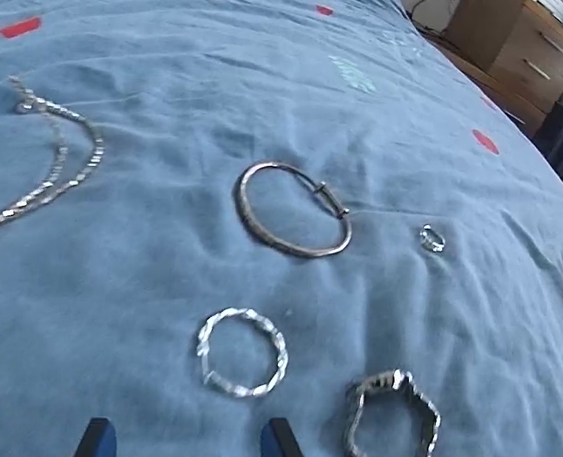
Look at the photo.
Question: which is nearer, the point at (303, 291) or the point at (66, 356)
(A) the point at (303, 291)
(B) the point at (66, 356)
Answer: B

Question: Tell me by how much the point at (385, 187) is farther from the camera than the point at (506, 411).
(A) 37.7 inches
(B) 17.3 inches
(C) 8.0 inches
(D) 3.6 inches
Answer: D

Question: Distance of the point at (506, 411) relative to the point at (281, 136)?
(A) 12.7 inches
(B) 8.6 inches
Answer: B

